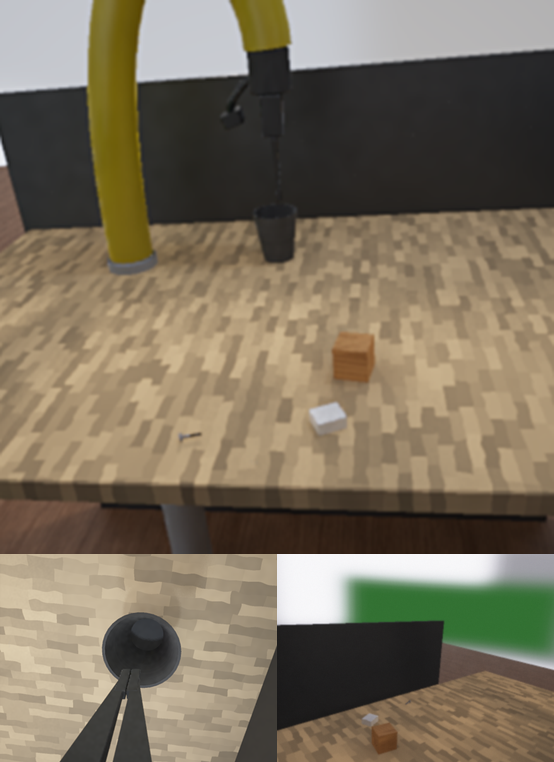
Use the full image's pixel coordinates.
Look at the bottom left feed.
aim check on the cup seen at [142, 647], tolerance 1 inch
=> yes
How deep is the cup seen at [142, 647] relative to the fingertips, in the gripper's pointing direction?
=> ~10.7 centimeters
